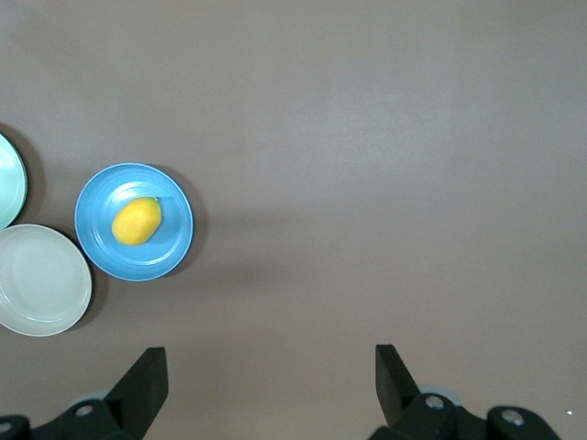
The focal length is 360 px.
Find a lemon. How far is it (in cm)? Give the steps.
Position in the image: (138, 220)
Endpoints: (118, 240), (157, 201)
Apparent span = √((157 − 118)² + (240 − 201)²) = 55 px
Actual span ≈ 8.4 cm
Depth = focal length × actual span / apparent span = 360 × 8.4 / 55 = 55.0 cm
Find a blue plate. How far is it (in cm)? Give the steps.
Position in the image: (123, 182)
Endpoints: (75, 222), (193, 222)
Apparent span = 193 − 75 = 118 px
Actual span ≈ 19.1 cm
Depth = focal length × actual span / apparent span = 360 × 19.1 / 118 = 58.3 cm
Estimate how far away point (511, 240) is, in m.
0.58
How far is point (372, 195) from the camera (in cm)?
57.9
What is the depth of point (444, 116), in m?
0.56
